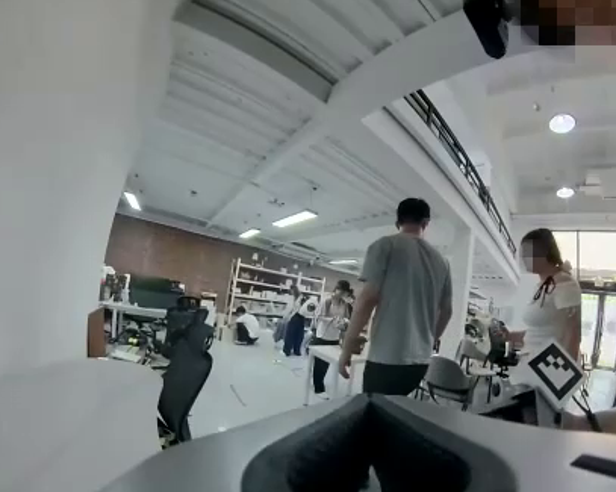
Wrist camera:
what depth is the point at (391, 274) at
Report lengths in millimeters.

It's about 1008 millimeters away.

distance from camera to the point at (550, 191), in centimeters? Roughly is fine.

Close to 464 centimeters.

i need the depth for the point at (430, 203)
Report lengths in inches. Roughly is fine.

Estimated at 91 inches.

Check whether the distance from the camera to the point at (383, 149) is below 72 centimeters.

No.

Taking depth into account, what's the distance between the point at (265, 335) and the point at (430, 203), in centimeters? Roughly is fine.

Close to 457 centimeters.

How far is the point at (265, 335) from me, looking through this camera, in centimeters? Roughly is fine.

I'd estimate 522 centimeters.

